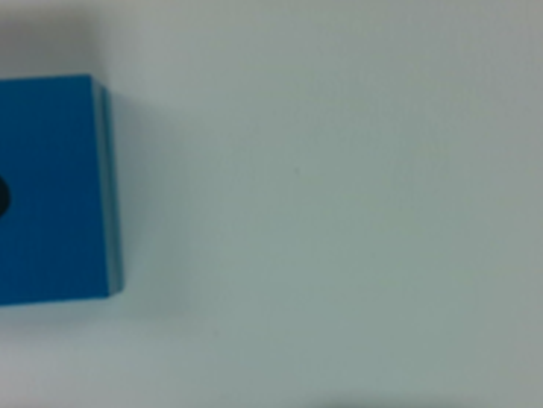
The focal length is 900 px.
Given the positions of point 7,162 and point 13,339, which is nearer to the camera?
point 7,162

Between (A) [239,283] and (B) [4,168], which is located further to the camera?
(A) [239,283]

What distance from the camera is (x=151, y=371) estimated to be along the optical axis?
11.75 inches

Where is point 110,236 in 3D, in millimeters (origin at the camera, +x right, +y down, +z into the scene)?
(-50, 10, 281)

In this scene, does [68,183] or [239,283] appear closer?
[68,183]

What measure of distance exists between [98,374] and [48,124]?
8.5 centimetres

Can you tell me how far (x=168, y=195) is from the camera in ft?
0.985

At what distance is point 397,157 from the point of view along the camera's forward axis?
301 mm

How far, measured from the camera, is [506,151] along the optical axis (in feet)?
0.989

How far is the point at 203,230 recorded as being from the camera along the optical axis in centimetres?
30.0

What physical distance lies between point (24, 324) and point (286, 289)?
8.7 cm

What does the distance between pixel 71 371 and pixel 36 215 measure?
0.192 feet

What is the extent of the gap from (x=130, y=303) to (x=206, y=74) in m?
0.080

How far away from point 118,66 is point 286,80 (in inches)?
2.18

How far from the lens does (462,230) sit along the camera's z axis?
300 mm

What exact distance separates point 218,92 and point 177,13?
0.029 m

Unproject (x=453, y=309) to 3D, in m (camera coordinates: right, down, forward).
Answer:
(0.061, 0.036, 0.300)

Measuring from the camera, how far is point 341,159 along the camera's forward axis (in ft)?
0.988

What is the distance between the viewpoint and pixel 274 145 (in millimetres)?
301

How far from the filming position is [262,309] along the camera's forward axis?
299 mm

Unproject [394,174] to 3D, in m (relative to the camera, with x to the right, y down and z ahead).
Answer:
(0.041, -0.010, 0.301)
